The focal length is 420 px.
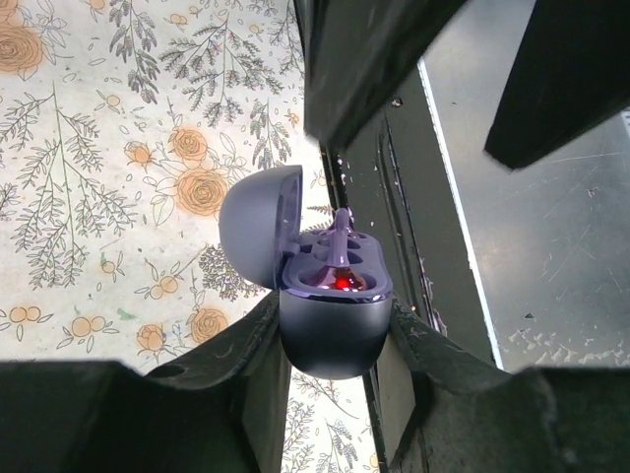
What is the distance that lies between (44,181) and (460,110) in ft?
1.306

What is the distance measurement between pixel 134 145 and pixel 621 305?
1.762 feet

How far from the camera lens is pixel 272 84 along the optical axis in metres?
0.392

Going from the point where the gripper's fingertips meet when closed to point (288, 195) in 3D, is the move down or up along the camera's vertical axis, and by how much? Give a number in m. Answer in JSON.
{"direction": "up", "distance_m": 0.030}

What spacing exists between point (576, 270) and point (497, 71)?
10.04 inches

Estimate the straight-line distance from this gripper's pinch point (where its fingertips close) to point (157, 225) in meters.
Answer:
0.217

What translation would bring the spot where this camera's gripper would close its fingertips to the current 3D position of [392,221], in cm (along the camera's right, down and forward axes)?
(6.6, -3.5, 24.6)

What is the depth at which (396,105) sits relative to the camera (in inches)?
16.89

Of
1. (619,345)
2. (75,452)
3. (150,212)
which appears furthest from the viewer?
(619,345)

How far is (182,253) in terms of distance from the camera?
32.4 cm

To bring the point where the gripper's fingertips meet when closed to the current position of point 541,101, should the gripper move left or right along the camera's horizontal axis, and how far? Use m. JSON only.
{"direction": "right", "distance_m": 0.051}

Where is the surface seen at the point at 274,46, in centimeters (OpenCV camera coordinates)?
(-3.8, -18.0, 40.5)

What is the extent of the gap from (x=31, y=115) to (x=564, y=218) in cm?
52.4

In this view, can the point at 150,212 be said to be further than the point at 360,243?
Yes

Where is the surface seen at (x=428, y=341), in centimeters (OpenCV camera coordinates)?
(2.5, 2.3, 9.1)

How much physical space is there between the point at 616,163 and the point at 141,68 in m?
0.578

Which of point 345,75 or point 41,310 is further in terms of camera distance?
point 41,310

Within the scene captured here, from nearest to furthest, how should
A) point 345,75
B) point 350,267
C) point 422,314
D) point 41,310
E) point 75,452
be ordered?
1. point 75,452
2. point 345,75
3. point 350,267
4. point 41,310
5. point 422,314

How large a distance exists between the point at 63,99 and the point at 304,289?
0.319 metres

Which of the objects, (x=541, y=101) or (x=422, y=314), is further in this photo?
(x=422, y=314)

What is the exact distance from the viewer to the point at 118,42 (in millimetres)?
354

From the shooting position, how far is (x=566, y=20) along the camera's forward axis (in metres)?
0.100

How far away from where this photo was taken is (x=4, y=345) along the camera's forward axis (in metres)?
0.273

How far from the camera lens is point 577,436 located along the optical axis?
0.030 metres

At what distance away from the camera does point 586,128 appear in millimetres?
98

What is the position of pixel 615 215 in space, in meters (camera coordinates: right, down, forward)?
(0.382, -0.027, 0.510)

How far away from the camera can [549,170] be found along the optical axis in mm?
488
